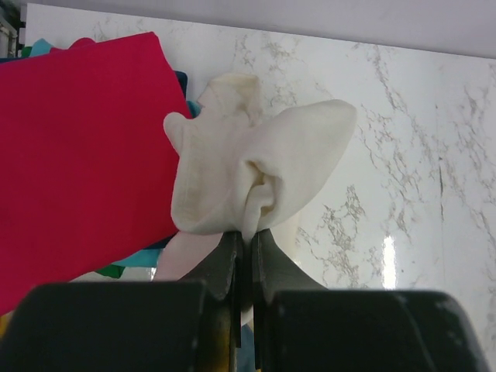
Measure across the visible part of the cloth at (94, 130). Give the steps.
Actual span ≈ 21.5 cm
Opposite edges: (94, 43), (94, 269)
Apparent span = 269 - 43 = 226 px
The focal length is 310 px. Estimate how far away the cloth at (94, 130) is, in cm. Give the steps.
Depth = focal length * actual span / apparent span = 310 * 21.5 / 226 = 29.5 cm
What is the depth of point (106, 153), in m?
0.284
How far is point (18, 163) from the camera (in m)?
0.262
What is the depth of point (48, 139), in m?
0.269
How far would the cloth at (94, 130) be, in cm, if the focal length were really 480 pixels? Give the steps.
Depth = focal length * actual span / apparent span = 480 * 21.5 / 226 = 45.7 cm
